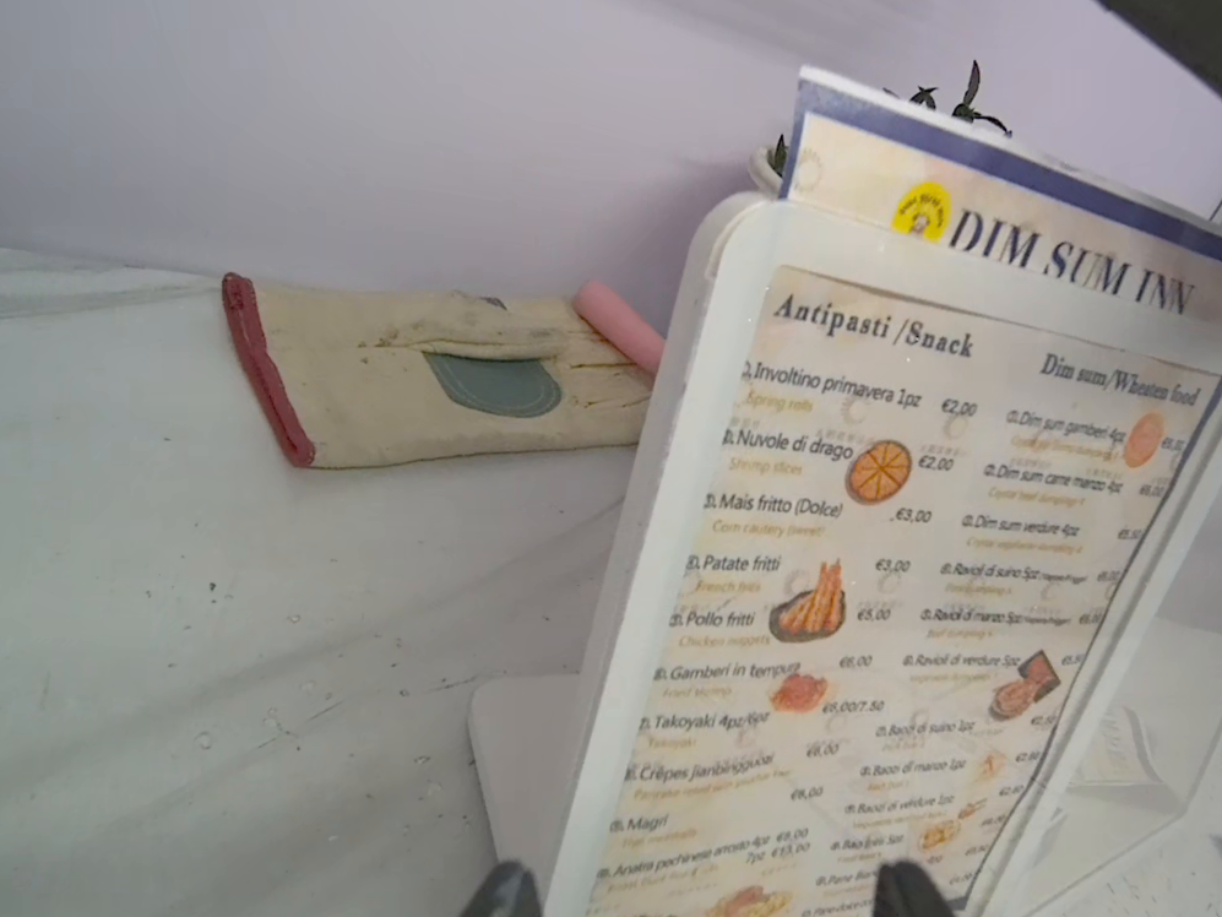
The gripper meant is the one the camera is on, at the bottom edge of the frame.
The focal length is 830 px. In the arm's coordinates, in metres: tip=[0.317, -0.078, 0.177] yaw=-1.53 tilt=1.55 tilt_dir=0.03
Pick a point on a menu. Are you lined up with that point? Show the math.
Menu: pixel (706, 880)
Going straight down, the gripper lands: below the picture
Error right in the picture ≈ 0.031 m
Error up in the picture ≈ 0.072 m
Picture right, in the arm's axes = (cos(yaw), sin(yaw)) = (cos(-1.53), sin(-1.53)) = (0.041, -0.999)
Picture up, in the arm's axes = (-sin(yaw), cos(yaw)) = (0.999, 0.041)
Move = error right × picture right + error up × picture up = 0.031 × (0.041, -0.999) + 0.072 × (0.999, 0.041) = (0.073, -0.028) m
New position = tip + move = (0.317, -0.078) + (0.073, -0.028) = (0.390, -0.106) m
Distance to move = √(0.073² + (-0.028)²) = 0.078 m
Lined up (within 0.02 m)? 0.078 ≥ 0.02, so no
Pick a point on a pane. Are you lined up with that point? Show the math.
Pane: pixel (1064, 262)
Going straight down, the gripper lands: below the picture
Error right in the picture ≈ 0.052 m
Error up in the picture ≈ 0.104 m
Picture right, in the arm's axes = (cos(yaw), sin(yaw)) = (cos(-1.53), sin(-1.53)) = (0.041, -0.999)
Picture up, in the arm's axes = (-sin(yaw), cos(yaw)) = (0.999, 0.041)
Move = error right × picture right + error up × picture up = 0.052 × (0.041, -0.999) + 0.104 × (0.999, 0.041) = (0.106, -0.048) m
New position = tip + move = (0.317, -0.078) + (0.106, -0.048) = (0.423, -0.126) m
Distance to move = √(0.106² + (-0.048)²) = 0.116 m
Lined up (within 0.02 m)? 0.116 ≥ 0.02, so no
